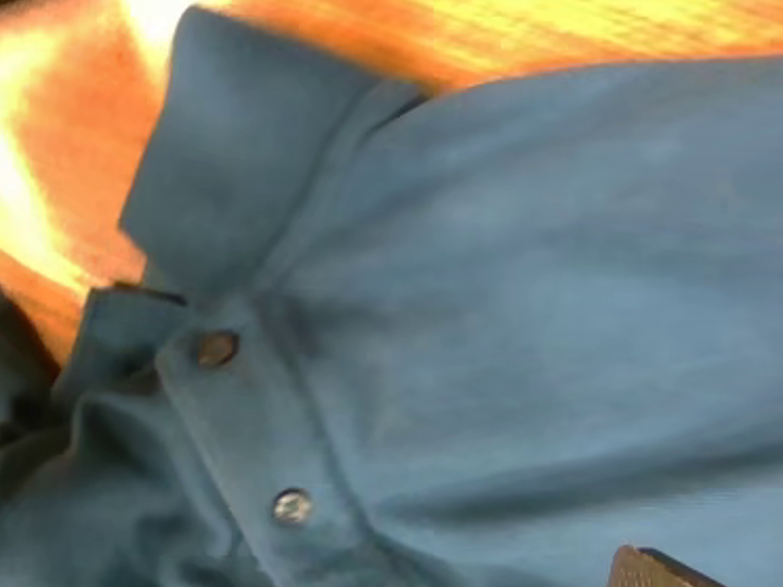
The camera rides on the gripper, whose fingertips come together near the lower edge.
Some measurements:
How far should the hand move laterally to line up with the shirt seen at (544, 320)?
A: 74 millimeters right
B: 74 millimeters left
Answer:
A
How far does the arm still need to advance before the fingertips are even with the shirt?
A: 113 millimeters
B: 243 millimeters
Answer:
A
